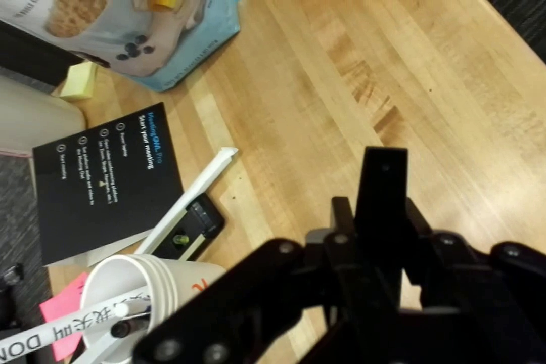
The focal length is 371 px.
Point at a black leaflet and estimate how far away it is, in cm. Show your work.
Location: (109, 187)
Opposite edges: (37, 206), (175, 160)
Span in pixels = √((175 - 37)² + (206 - 160)²) = 145 px
Real span ≈ 17.1 cm
Depth = focal length × real span / span in pixels = 371 × 17.1 / 145 = 43.8 cm
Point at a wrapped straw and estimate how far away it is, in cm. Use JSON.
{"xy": [190, 194], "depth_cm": 39.1}
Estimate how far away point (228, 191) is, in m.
0.394
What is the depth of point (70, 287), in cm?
47.3
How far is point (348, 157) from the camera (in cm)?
33.8
